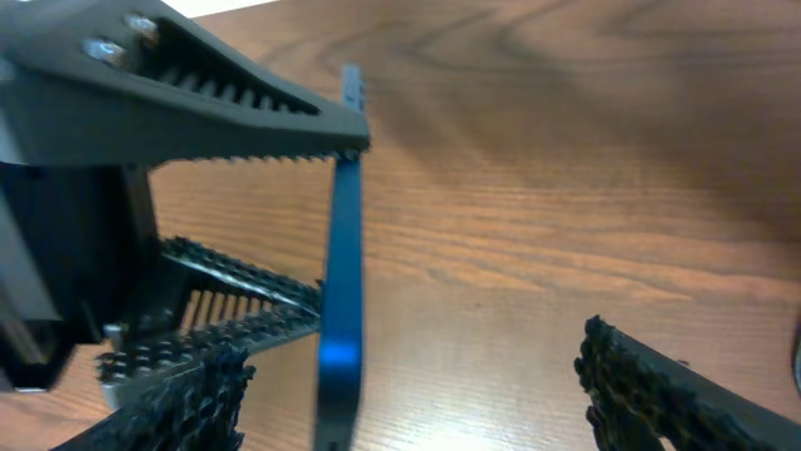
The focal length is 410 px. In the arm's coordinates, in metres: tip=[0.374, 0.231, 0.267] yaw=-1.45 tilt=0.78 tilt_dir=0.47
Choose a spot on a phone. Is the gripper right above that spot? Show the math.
Phone: at (338, 288)
Going straight down, the gripper lands at: (395, 372)
Error right in the picture: about -0.001 m
Error up in the picture: about 0.016 m
Picture right, in the arm's axes = (cos(yaw), sin(yaw)) = (cos(-1.45), sin(-1.45)) = (0.121, -0.993)
Picture up, in the arm's axes = (-sin(yaw), cos(yaw)) = (0.993, 0.121)
Move = error right * picture right + error up * picture up = -0.001 * (0.121, -0.993) + 0.016 * (0.993, 0.121) = (0.016, 0.003) m
Target = tip + move = (0.374, 0.231) + (0.016, 0.003) = (0.390, 0.234) m
Length of the move = sqrt(0.016^2 + 0.003^2) = 0.016 m
Lined up (within 0.02 m)? 0.016 < 0.02, so yes
